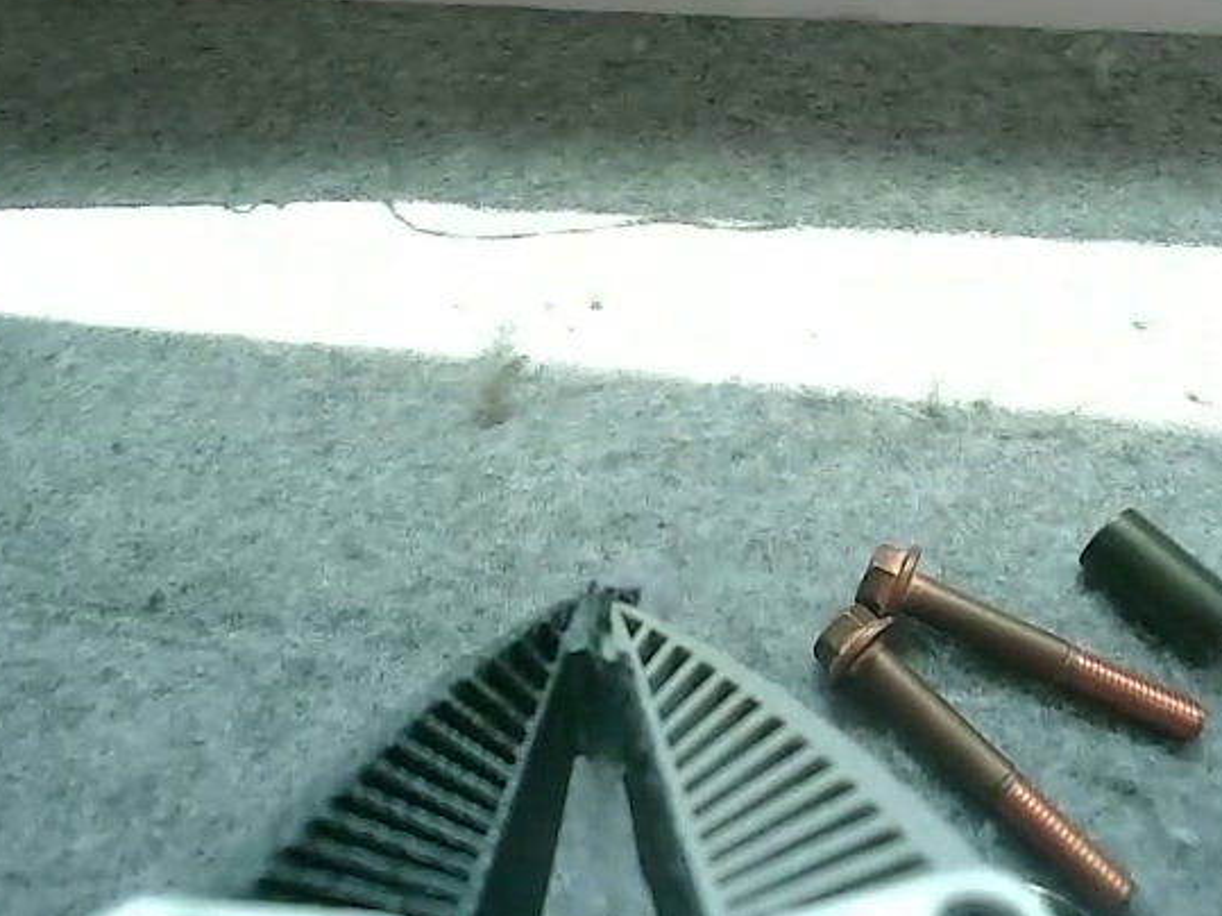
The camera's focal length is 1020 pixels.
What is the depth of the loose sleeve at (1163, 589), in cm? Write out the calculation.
Actual span ≈ 1.9 cm
Edges: (1138, 622), (1192, 554)
Apparent span = √((1192 - 1138)² + (622 - 554)²) = 87 px
Distance from the camera = focal length · actual span / apparent span = 1020 · 1.9 / 87 = 22.3 cm
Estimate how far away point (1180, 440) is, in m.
0.270
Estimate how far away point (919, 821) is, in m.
0.087
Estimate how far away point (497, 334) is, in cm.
29.7
